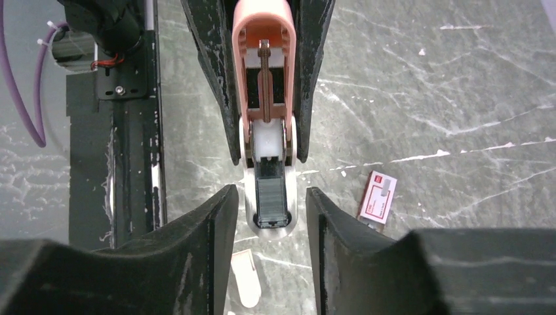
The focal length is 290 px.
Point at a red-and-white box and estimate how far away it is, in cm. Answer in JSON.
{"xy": [377, 199], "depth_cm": 40.4}
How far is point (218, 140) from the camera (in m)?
0.417
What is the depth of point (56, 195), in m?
0.375
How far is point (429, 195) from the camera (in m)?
0.426
